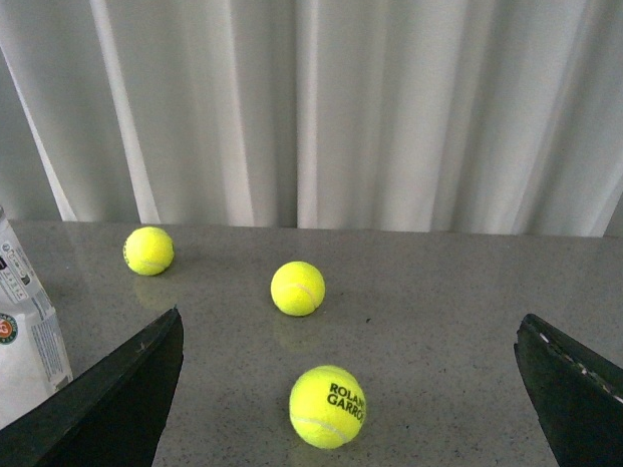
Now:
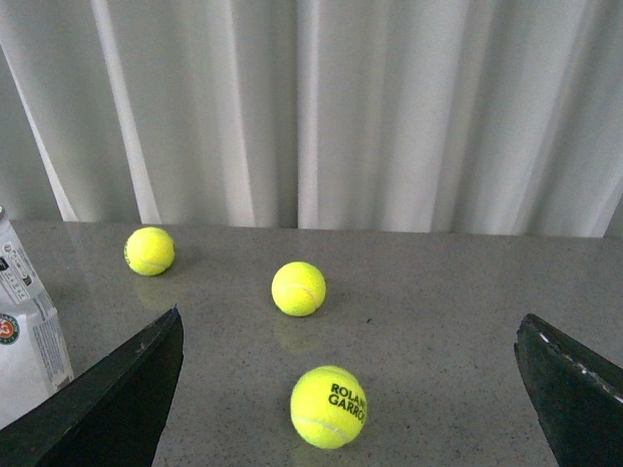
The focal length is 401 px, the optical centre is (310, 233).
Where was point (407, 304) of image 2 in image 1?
[407, 303]
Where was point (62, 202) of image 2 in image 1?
[61, 202]
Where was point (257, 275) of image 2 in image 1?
[256, 274]
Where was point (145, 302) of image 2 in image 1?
[145, 301]
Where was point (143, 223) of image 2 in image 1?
[143, 223]
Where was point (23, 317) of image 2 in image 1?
[22, 316]
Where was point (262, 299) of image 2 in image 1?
[261, 298]
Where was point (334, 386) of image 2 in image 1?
[333, 386]
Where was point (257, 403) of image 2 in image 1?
[256, 403]
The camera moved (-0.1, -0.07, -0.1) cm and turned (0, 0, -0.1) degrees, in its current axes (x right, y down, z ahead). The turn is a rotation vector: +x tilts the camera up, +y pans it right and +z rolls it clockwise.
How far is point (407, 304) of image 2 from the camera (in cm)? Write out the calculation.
Match in image 1: (407, 303)
Lens distortion: small
With the camera's turn undone = (407, 303) rotated by (0, 0, 0.1) degrees = (407, 303)
Parallax in y = 303 − 304 = -1 px, too small to triangulate
Estimated depth ≈ 53.1 cm
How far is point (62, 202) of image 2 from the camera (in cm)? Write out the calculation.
Match in image 1: (61, 202)
Lens distortion: small
With the camera's turn undone = (61, 202) rotated by (0, 0, 0.1) degrees = (61, 202)
Parallax in x = 61 − 62 = -1 px, too small to triangulate
Estimated depth ≈ 70.0 cm
